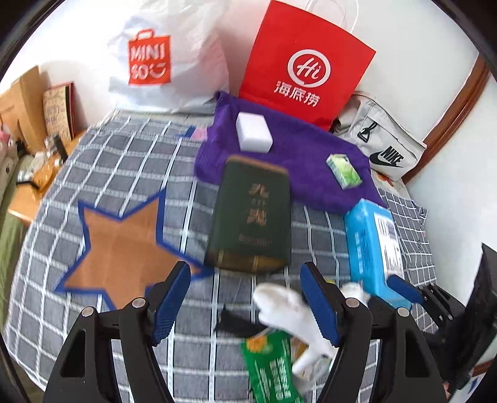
(1) Let's figure out how wide the white sponge block is. Use mm. A rough figure will do. Format: JSON
Solution: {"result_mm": 59}
(2) depth from camera for the checked bedspread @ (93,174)
Use mm. A rough figure will do. Format: JSON
Solution: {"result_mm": 210}
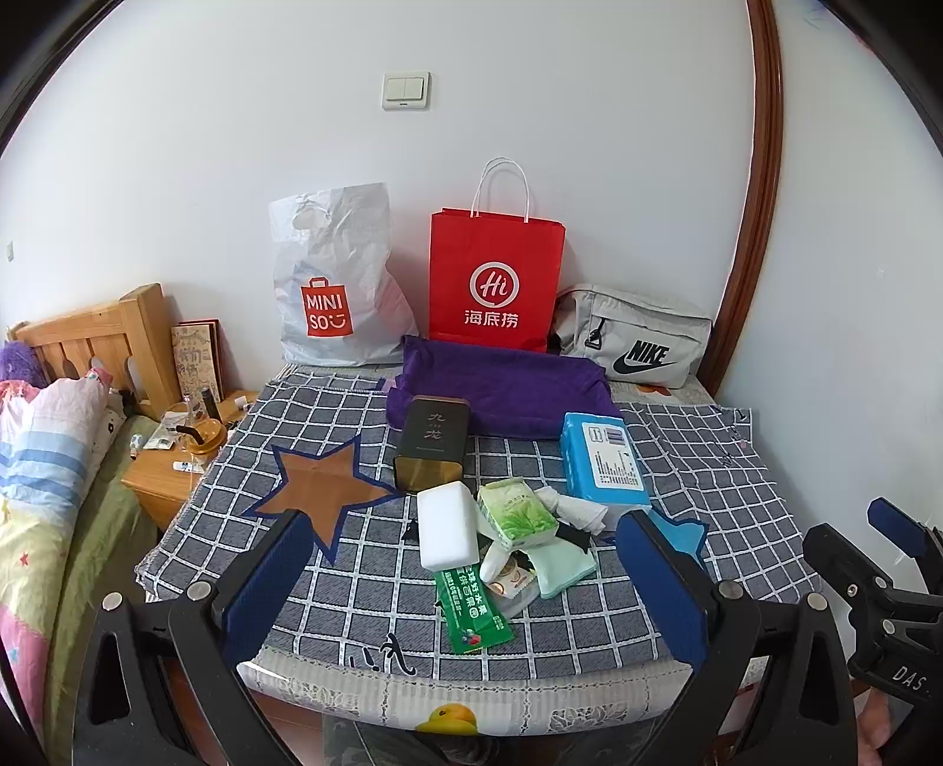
(3) depth from camera for the green tissue pack
Use mm. A rough figure will do. Format: JSON
Solution: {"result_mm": 321}
